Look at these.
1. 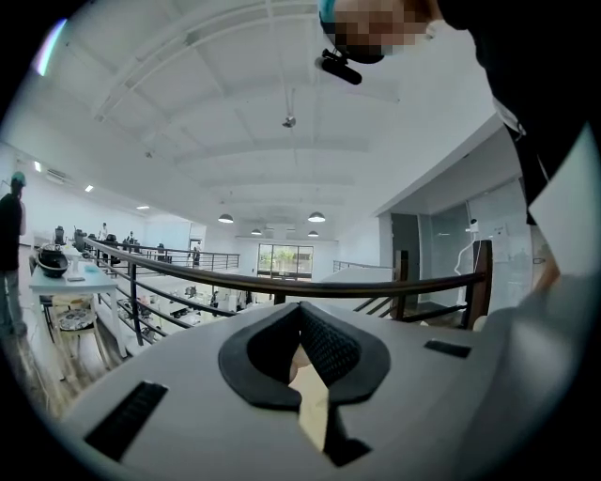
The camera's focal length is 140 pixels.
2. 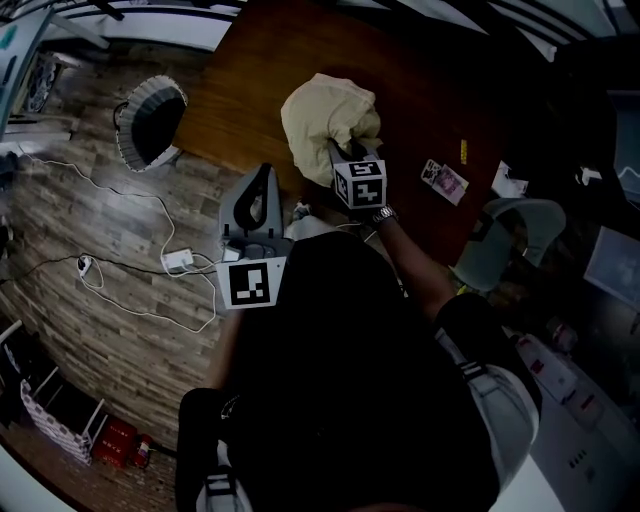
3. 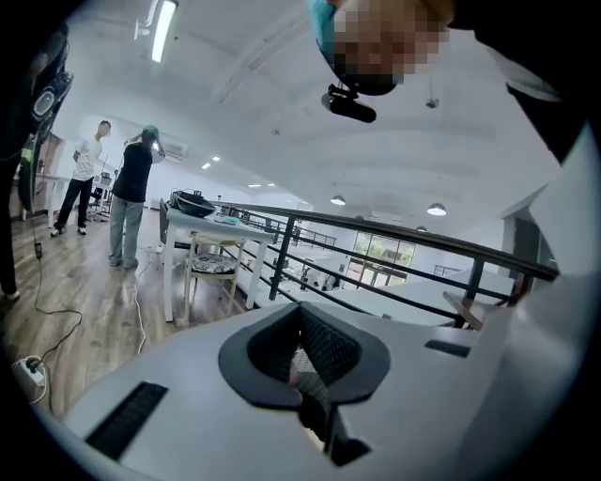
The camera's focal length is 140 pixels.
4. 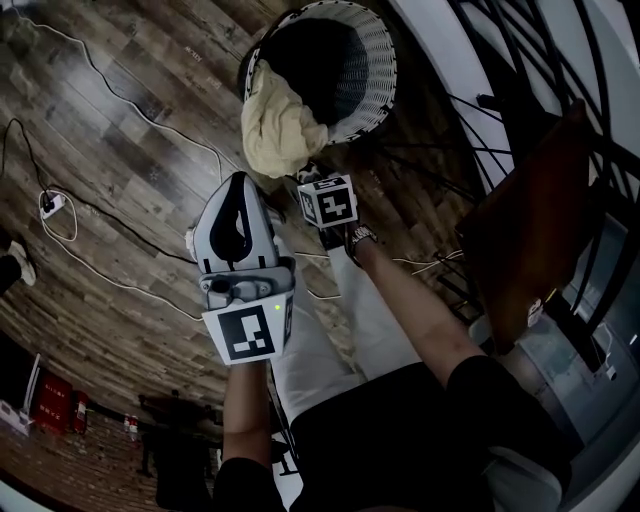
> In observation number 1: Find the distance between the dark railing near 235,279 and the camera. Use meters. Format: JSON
{"answer_m": 0.73}
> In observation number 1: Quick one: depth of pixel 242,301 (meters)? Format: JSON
{"answer_m": 7.67}
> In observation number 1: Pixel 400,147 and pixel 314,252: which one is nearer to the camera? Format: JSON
{"answer": "pixel 400,147"}
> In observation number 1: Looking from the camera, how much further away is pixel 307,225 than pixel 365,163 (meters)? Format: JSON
{"answer_m": 3.76}
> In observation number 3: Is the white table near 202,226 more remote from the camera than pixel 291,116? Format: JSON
{"answer": false}
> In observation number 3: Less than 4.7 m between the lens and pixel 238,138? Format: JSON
{"answer": true}
